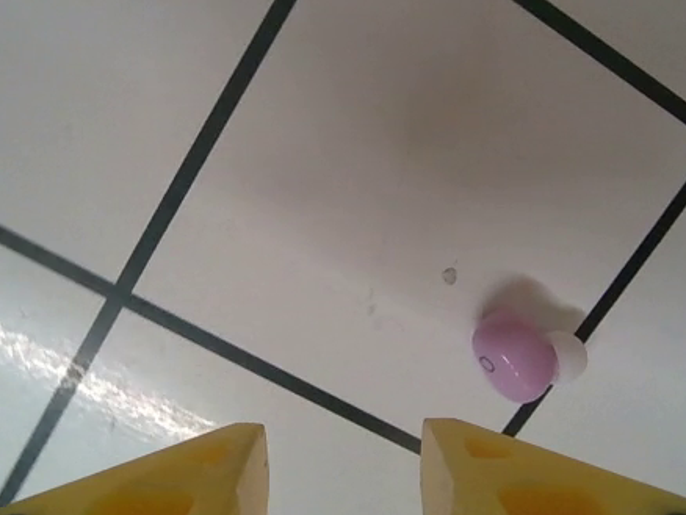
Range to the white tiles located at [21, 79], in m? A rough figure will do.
Around 0.12 m.
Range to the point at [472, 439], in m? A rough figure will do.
Around 0.08 m.
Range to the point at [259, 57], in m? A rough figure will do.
Around 0.12 m.
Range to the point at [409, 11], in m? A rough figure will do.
Around 0.12 m.
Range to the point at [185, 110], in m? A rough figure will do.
Around 0.13 m.
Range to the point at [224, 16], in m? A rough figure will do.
Around 0.12 m.
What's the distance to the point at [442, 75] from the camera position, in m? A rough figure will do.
Around 0.13 m.
